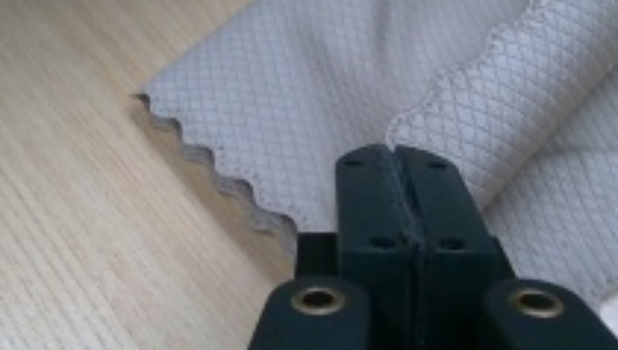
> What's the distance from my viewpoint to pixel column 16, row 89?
17.7 cm
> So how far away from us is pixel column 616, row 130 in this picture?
15.1 cm
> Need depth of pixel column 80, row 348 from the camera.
13.3 cm
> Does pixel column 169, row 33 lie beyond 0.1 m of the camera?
Yes
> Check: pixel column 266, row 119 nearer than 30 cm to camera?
Yes
